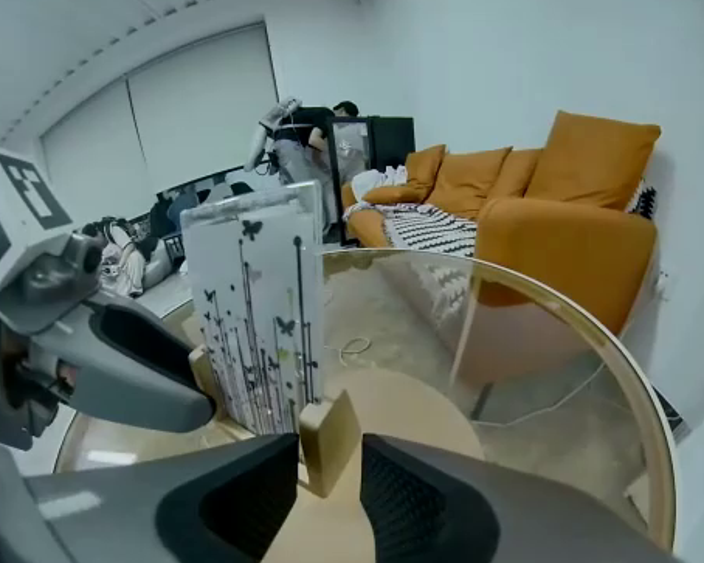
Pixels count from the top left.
Depth reading at the surface at (x=222, y=371) in cm?
12 centimeters
How far away does the surface at (x=441, y=248) sit from the point where this was shot in cm?
65 centimeters
Depth order question: does the surface at (x=182, y=157) come after the surface at (x=501, y=163) going away from the camera?
Yes
I'd like to know which is nearer the camera: the surface at (x=134, y=219) or the surface at (x=464, y=328).
The surface at (x=464, y=328)
Q: distance between the surface at (x=222, y=371) and the surface at (x=182, y=157) in cm?
313 centimeters
Find the depth of the surface at (x=224, y=171). In cm, please.
234 centimeters
